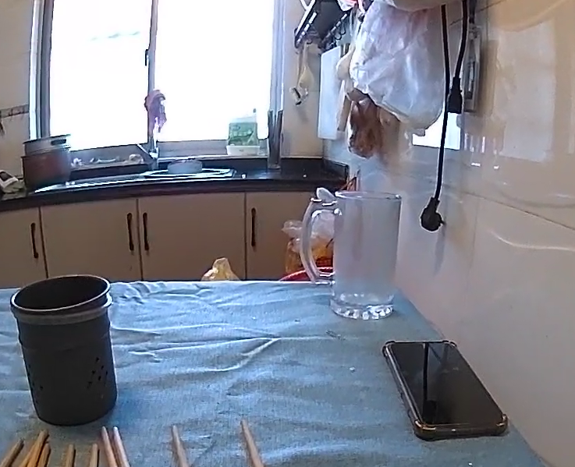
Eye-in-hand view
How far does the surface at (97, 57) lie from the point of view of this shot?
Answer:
2.07 m
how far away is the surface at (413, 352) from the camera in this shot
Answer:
0.46 m
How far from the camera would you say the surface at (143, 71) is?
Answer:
2.11 m
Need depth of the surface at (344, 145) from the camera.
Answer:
1.69 m
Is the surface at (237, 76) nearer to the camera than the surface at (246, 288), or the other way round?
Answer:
the surface at (246, 288)
